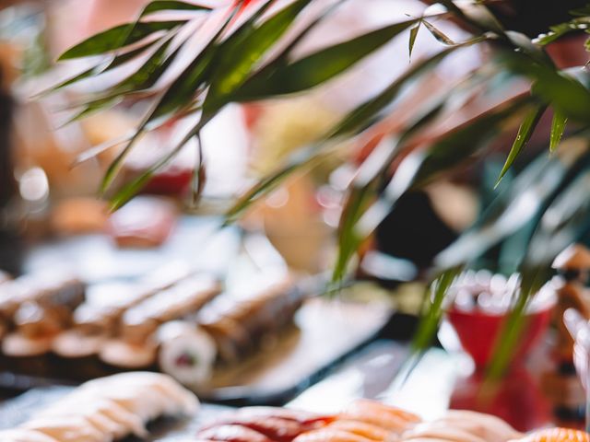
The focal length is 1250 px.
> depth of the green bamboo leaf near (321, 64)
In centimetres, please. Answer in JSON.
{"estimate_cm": 55.9}
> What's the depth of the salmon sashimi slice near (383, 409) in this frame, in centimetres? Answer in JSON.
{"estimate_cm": 96.6}
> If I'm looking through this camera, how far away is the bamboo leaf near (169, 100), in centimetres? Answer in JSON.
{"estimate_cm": 63.3}
